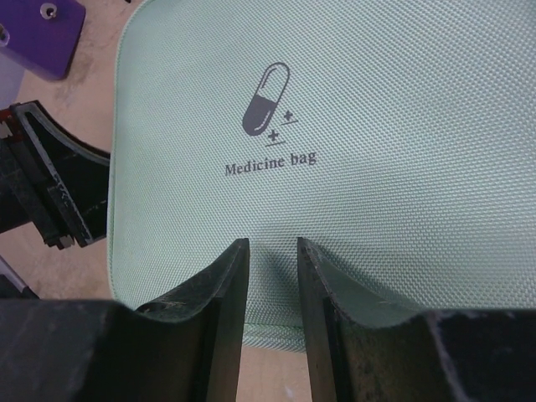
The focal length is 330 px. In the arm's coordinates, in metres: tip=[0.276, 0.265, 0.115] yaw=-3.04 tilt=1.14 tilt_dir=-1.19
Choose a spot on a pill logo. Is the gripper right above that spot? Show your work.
Pill logo: at (272, 84)
Where the gripper would land: (278, 246)
Gap right in the image ≈ 0.000 m
Gap up in the image ≈ 0.081 m
Image right, in the arm's axes = (cos(yaw), sin(yaw)) = (cos(-3.04), sin(-3.04)) = (-0.995, -0.101)
Image up, in the arm's axes = (-sin(yaw), cos(yaw)) = (0.101, -0.995)
Move = gap right * image right + gap up * image up = 0.000 * (-0.995, -0.101) + 0.081 * (0.101, -0.995) = (0.008, -0.081) m
Target = tip + move = (0.276, 0.265) + (0.008, -0.081) = (0.284, 0.184) m
Length of the move = sqrt(0.008^2 + (-0.081)^2) = 0.081 m
Lined up (within 0.02 m)? 0.081 >= 0.02, so no
